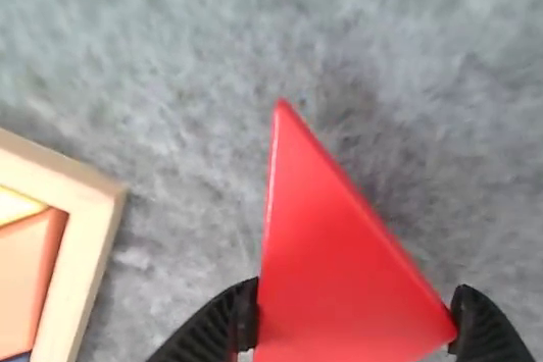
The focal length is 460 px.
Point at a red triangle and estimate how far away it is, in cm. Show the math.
Position in the image: (350, 311)
Edge pixels: (260, 274), (430, 289)
Span in pixels = sqrt((430 - 260)^2 + (289 - 274)^2) = 171 px
Actual span ≈ 4.0 cm
Depth = focal length * actual span / span in pixels = 460 * 4.0 / 171 = 10.8 cm
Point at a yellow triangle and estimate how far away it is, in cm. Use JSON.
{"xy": [16, 206], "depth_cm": 11.4}
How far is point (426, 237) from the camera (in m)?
0.12
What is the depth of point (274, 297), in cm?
11.2
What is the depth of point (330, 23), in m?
0.10
